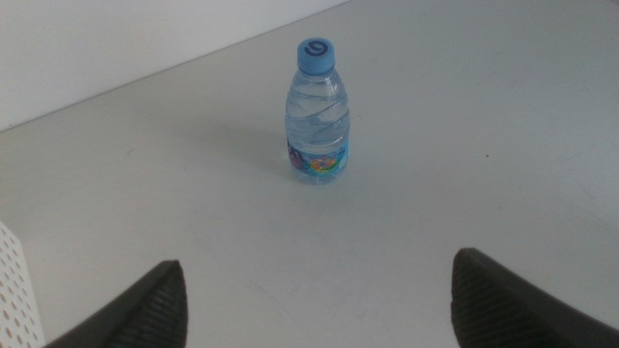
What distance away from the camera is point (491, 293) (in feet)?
0.318

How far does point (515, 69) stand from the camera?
1.882ft

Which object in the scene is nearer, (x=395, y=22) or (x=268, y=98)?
(x=268, y=98)

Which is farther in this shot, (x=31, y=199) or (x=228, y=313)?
(x=31, y=199)

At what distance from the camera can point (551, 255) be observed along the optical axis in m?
0.418

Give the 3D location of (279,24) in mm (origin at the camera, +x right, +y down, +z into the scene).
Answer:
(-47, -225, 661)

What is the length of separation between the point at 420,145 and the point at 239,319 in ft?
0.905

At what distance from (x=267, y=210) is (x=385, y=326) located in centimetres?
16.7

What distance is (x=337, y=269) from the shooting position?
42.2cm

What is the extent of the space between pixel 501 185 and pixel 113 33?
19.26 inches

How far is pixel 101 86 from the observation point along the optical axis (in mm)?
587

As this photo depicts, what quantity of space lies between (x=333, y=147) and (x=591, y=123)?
12.41 inches

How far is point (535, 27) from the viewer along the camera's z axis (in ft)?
2.039

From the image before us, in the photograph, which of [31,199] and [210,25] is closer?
[31,199]

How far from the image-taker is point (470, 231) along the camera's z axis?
43.7 centimetres

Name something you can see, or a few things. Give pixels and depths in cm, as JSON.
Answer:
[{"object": "dustbin", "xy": [14, 284], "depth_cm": 39.3}, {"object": "bottle", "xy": [318, 115], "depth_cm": 40.4}]

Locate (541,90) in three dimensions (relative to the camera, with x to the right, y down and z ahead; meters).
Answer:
(0.286, -0.104, 0.548)

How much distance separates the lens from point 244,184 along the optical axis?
0.489 m
